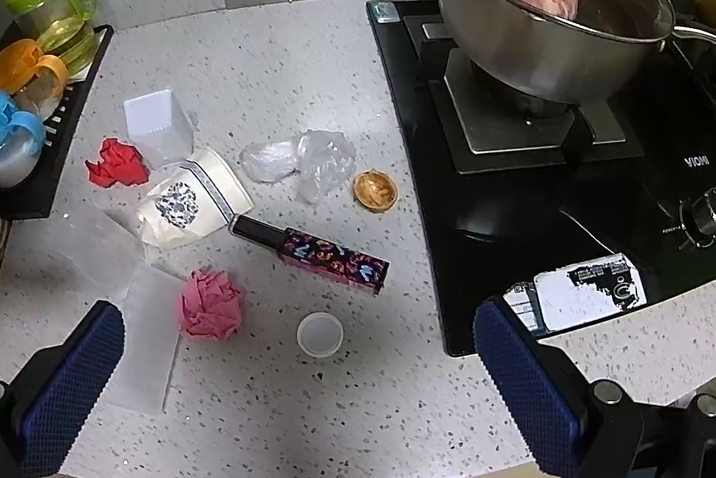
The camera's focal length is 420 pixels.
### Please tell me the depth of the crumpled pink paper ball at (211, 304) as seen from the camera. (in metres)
I'd say 0.283 metres.

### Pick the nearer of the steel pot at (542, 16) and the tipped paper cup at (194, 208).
The steel pot, I think.

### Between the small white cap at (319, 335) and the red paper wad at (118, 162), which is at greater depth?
The red paper wad, by depth.

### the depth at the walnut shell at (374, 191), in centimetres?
It's about 34.4 centimetres away.

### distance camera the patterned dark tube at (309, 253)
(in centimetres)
Looks like 30.4 centimetres.

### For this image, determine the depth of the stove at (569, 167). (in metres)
Roughly 0.329 metres from the viewpoint.

